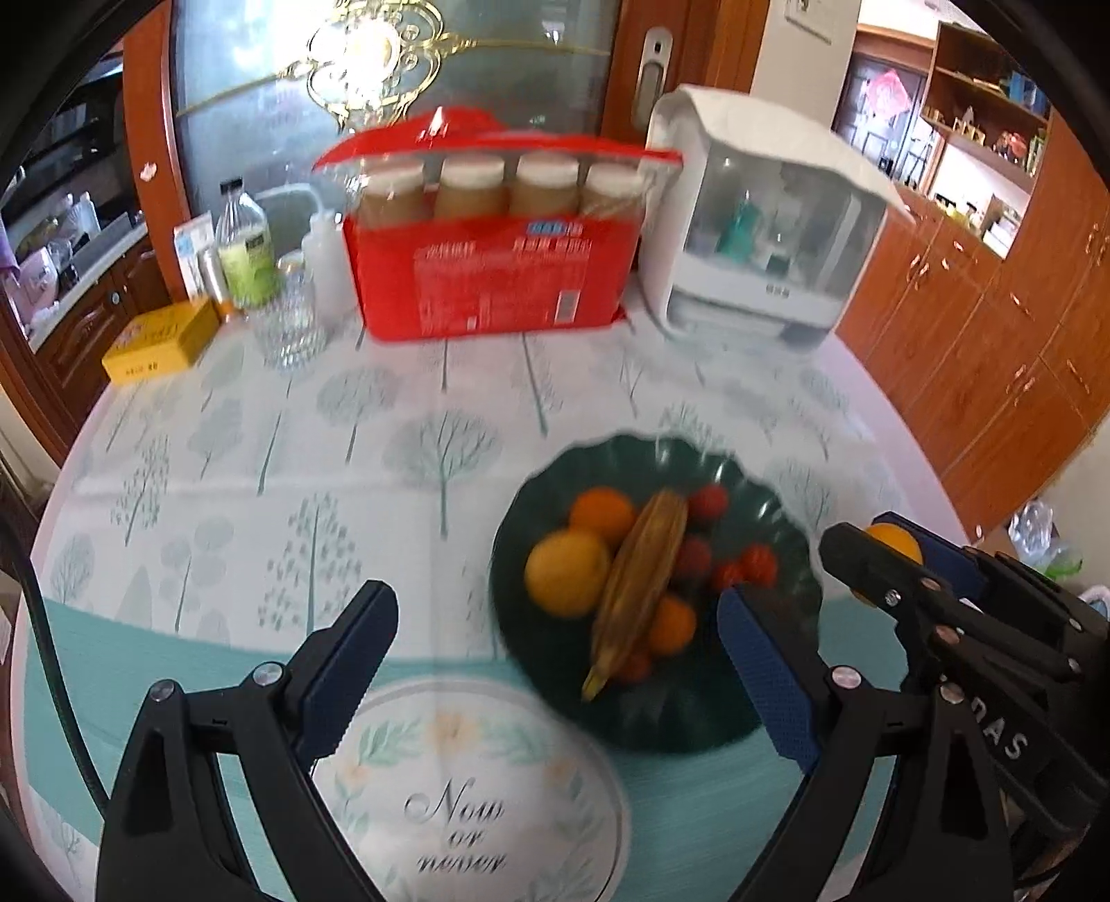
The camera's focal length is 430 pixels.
The dark green scalloped plate is how far from the camera (centimeters)? Digits only. -> 23.1
How wide is the brown banana, for grasping purposes (centimeters)? Digits only. -> 3.0
